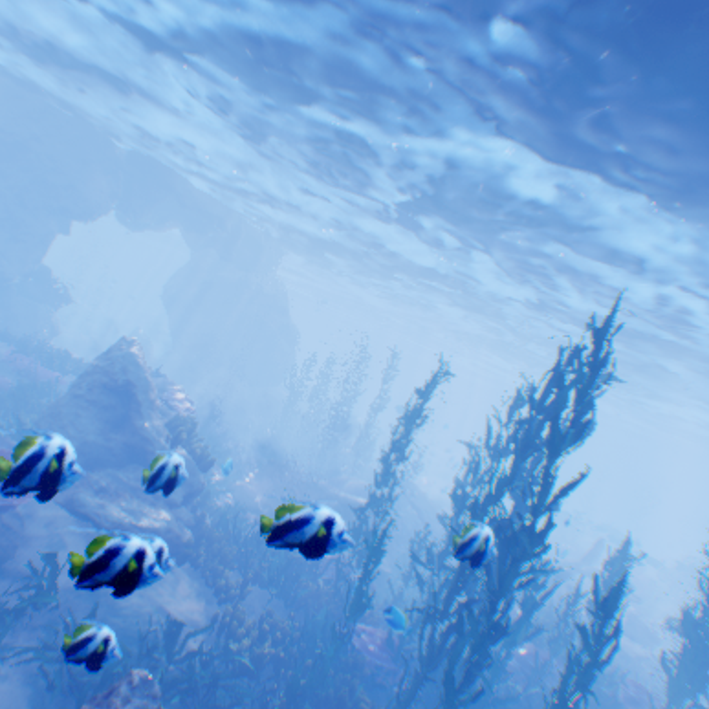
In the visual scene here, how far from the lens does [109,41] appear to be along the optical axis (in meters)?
16.5

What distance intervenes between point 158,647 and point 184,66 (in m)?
15.2

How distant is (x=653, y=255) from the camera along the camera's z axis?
60.0 feet

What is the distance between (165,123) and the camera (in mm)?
22611

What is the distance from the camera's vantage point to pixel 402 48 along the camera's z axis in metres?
11.9

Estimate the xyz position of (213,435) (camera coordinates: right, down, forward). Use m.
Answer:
(-7.74, 4.32, 30.85)

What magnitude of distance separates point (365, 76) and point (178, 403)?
1146 cm

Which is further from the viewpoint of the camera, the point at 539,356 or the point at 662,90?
the point at 539,356

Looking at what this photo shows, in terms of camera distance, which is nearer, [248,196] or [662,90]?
[662,90]

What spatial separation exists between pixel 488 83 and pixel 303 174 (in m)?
11.7

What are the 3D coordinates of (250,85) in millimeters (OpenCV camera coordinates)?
(-3032, -7648, 16172)

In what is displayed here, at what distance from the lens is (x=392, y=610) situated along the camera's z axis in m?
8.31

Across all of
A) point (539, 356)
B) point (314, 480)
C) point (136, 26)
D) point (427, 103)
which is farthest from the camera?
point (539, 356)

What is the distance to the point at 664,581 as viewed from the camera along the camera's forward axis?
3777 cm

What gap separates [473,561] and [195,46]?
14375mm

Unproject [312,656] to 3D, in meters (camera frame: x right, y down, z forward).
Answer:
(-1.00, 6.49, 12.77)

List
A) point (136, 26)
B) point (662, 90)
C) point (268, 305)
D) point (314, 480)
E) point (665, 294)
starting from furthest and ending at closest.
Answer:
1. point (268, 305)
2. point (314, 480)
3. point (665, 294)
4. point (136, 26)
5. point (662, 90)

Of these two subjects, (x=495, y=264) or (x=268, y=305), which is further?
(x=268, y=305)

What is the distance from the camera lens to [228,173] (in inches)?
1052

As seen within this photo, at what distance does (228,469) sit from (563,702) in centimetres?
802

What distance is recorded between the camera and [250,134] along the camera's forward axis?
66.6 ft

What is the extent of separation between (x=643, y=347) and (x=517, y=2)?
2391cm

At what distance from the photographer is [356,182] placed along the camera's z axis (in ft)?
70.0
